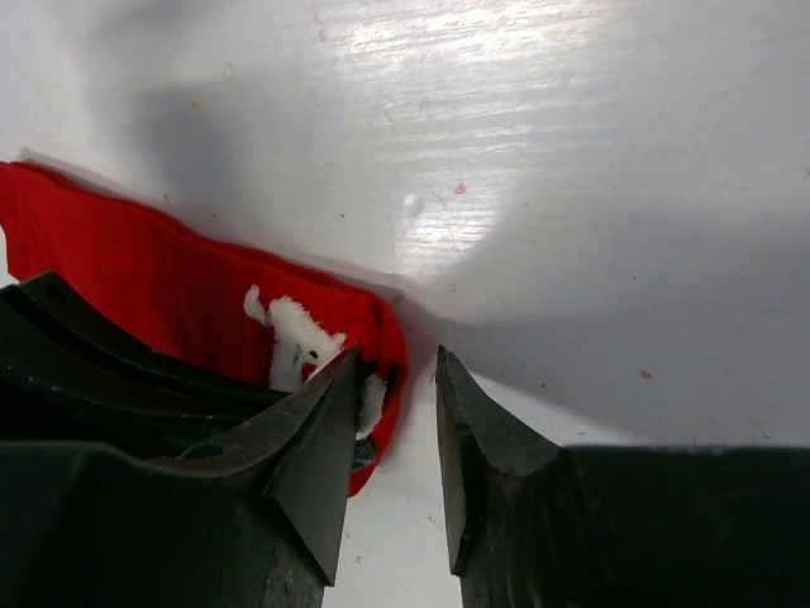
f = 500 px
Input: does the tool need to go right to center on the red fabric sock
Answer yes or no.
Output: no
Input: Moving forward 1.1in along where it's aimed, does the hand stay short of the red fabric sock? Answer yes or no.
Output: yes
